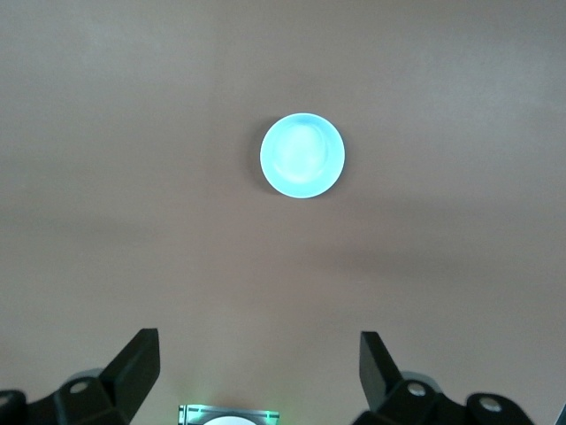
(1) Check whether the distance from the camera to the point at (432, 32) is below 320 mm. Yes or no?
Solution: No
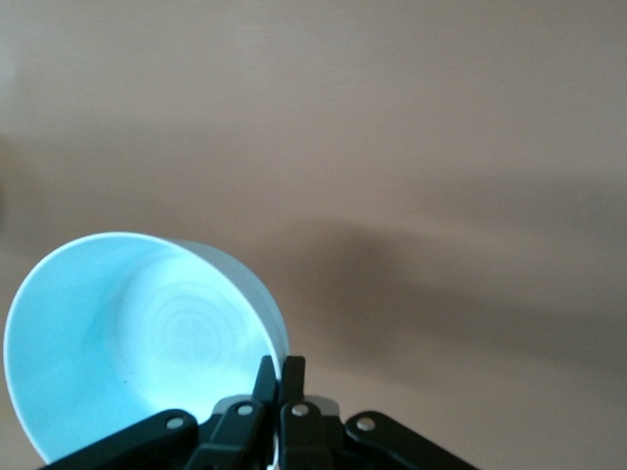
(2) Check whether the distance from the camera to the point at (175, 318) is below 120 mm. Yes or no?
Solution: No
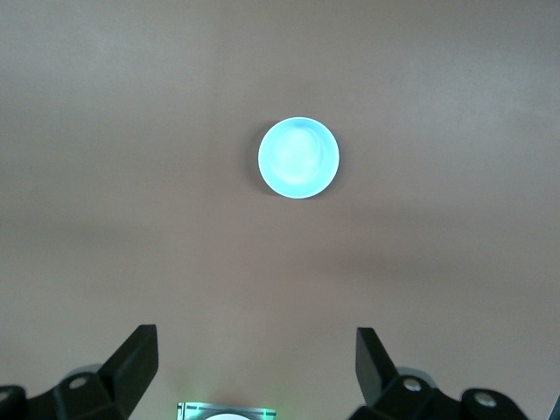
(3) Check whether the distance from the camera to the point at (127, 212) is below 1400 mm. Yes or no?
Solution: Yes
